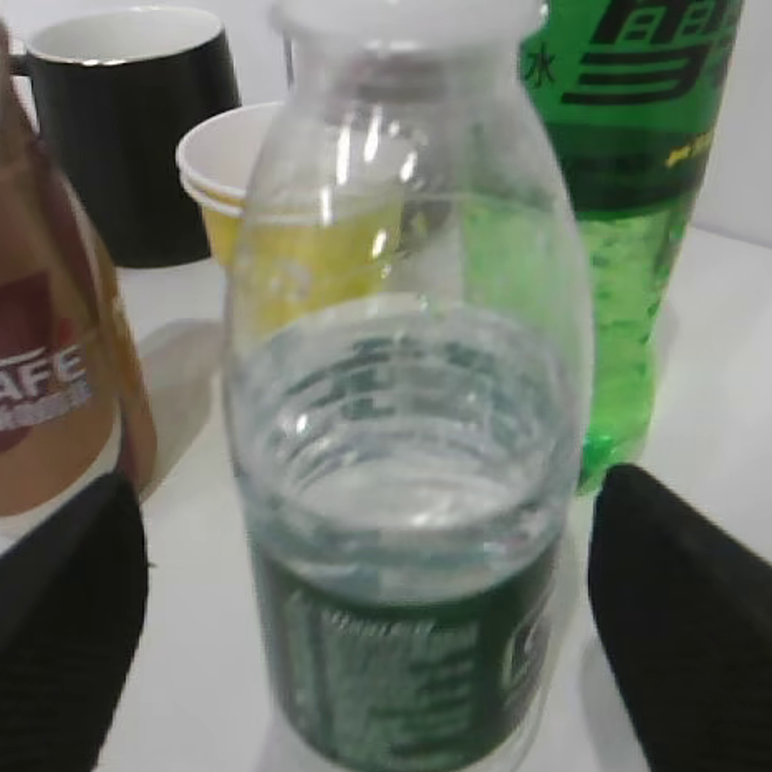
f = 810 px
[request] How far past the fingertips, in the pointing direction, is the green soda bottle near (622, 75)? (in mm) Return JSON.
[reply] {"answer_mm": 72}
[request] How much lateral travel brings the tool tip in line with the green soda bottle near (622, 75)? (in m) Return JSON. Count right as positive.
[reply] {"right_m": 0.051}
